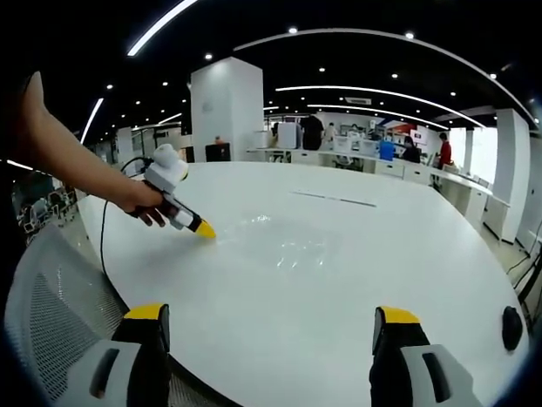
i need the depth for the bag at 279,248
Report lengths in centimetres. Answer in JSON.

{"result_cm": 33.9}

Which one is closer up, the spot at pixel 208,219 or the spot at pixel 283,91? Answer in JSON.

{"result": "spot at pixel 208,219"}

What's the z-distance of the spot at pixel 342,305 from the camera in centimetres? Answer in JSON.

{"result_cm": 20.7}

